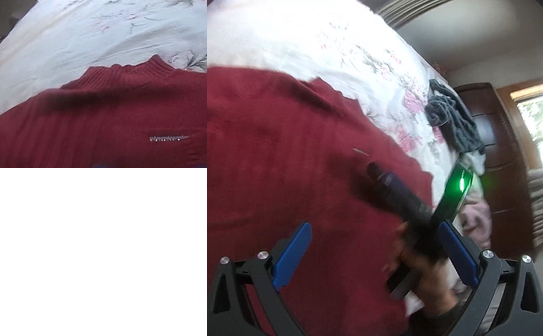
The spot at [76, 167] from the floral bedspread at pixel [151, 18], distance?

about 365 mm

What's the distance to the red sweater at pixel [151, 134] from the camera position?

about 188 mm

Please report the distance between the lens and the floral bedspread at pixel [151, 18].

about 428 mm

I want to know how far the spot at [24, 101] is from the red sweater at pixel [151, 134].

about 284 mm

the spot at [76, 167] or the spot at [64, 16] nearer to camera

the spot at [76, 167]

